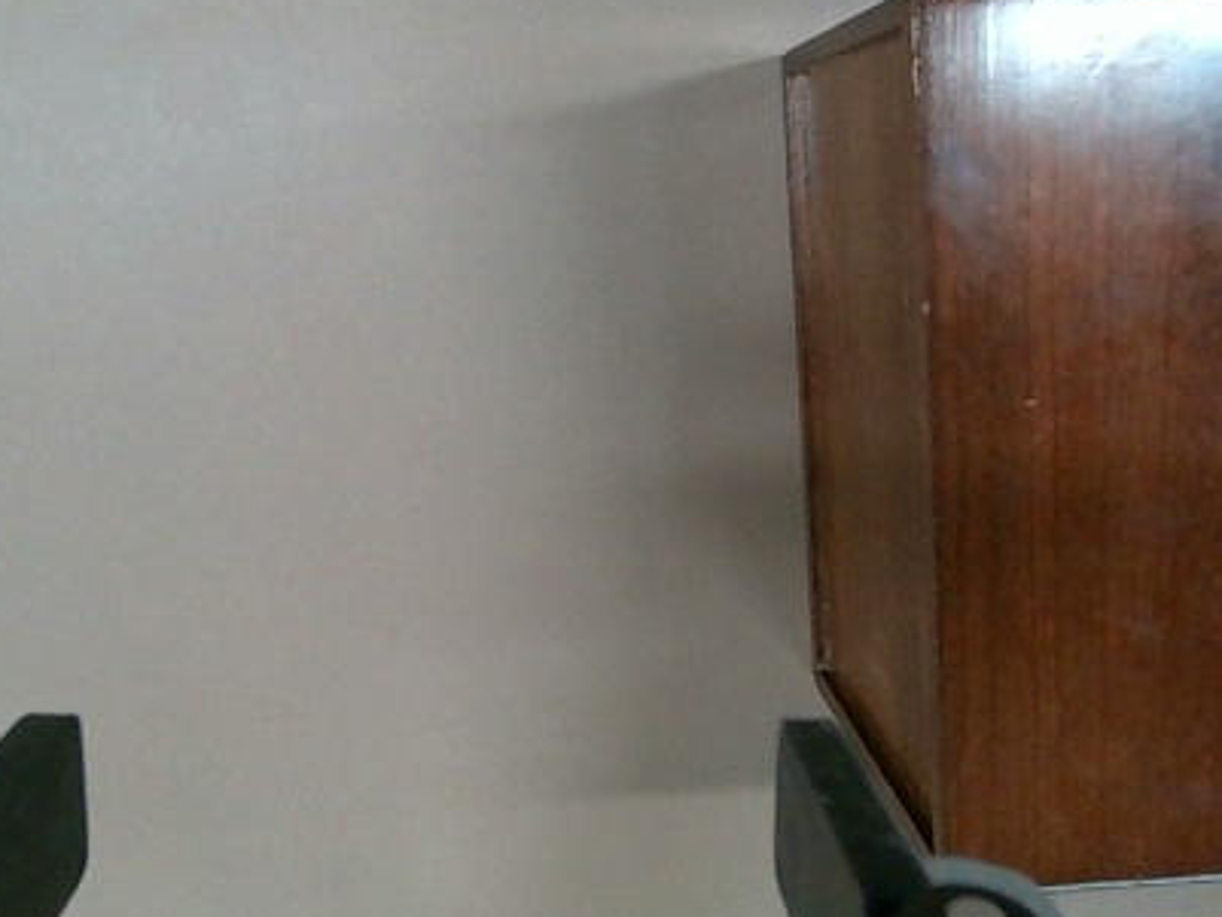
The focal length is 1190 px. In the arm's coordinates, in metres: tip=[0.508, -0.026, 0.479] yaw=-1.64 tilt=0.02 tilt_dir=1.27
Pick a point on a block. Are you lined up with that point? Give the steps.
Block: pixel (1135, 254)
Going straight down, the gripper lands at: (507, 377)
Offset right in the picture ≈ 0.233 m
Offset up in the picture ≈ 0.064 m
Picture right, in the arm's axes = (cos(yaw), sin(yaw)) = (cos(-1.64), sin(-1.64)) = (-0.069, -0.998)
Picture up, in the arm's axes = (-sin(yaw), cos(yaw)) = (0.998, -0.069)
Move = offset right × picture right + offset up × picture up = 0.233 × (-0.069, -0.998) + 0.064 × (0.998, -0.069) = (0.048, -0.237) m
Goal = tip + move = (0.508, -0.026) + (0.048, -0.237) = (0.556, -0.263) m
Distance to move = √(0.048² + (-0.237)²) = 0.242 m
Lined up (within 0.02 m)? 0.242 ≥ 0.02, so no
